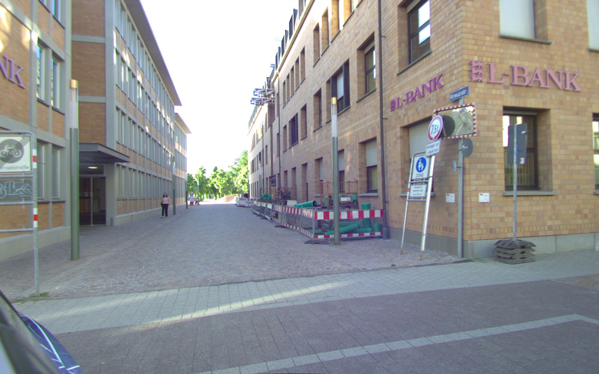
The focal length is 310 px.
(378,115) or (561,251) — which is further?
(378,115)

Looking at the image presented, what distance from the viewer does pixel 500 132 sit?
7379 millimetres

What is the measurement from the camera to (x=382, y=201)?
35.6 ft

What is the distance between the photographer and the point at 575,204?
787 centimetres

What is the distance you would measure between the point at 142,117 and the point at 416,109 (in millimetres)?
21579

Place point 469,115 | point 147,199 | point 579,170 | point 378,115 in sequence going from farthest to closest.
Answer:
point 147,199
point 378,115
point 579,170
point 469,115

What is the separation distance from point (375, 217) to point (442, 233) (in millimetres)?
2583

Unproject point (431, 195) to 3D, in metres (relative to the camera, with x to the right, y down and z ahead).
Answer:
(3.17, 0.21, 7.21)

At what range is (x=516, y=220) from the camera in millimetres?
7389

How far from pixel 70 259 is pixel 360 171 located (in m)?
9.90

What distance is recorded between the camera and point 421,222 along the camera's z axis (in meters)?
8.77

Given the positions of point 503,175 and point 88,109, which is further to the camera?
point 88,109

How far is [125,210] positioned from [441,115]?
60.9 ft

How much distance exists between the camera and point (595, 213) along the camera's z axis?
8.08 metres

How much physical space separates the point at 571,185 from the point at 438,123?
13.0 ft

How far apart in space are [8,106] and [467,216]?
12234mm

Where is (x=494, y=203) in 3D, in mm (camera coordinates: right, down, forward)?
(4691, 396, 7301)

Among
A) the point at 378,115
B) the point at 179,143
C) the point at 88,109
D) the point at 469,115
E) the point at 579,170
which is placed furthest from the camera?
the point at 179,143

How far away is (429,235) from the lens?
716 centimetres

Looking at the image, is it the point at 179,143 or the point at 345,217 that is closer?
the point at 345,217

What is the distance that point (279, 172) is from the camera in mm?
29096

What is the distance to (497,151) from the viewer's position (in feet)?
24.1

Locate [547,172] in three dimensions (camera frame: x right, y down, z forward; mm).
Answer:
(6490, -339, 7989)
